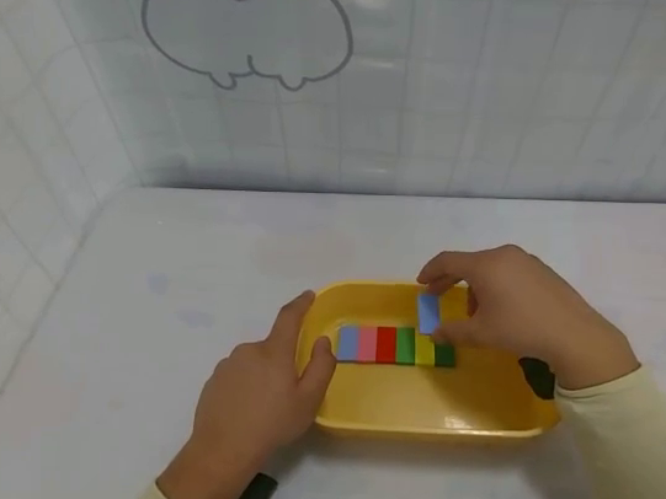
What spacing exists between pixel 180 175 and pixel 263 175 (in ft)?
0.40

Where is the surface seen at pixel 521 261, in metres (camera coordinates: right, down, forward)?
(0.155, 0.011, 0.458)

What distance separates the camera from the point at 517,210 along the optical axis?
2.264 feet

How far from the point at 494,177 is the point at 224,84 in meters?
0.34

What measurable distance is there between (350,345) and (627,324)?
0.29m

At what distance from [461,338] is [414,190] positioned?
0.973 ft

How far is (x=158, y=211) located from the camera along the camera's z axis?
29.88 inches

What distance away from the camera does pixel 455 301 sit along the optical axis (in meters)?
0.54

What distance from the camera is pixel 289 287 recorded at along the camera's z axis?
0.67m

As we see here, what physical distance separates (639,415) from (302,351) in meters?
0.28

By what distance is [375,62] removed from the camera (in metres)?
0.58

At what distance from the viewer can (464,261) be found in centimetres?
47.6

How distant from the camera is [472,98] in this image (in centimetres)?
59.9

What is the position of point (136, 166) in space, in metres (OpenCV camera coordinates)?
(-0.255, -0.120, 0.769)

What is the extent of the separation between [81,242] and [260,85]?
11.93 inches

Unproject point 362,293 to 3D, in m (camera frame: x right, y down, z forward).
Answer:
(0.031, 0.051, 0.593)

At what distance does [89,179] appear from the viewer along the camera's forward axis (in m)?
0.72

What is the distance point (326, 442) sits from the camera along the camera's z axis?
52.1cm
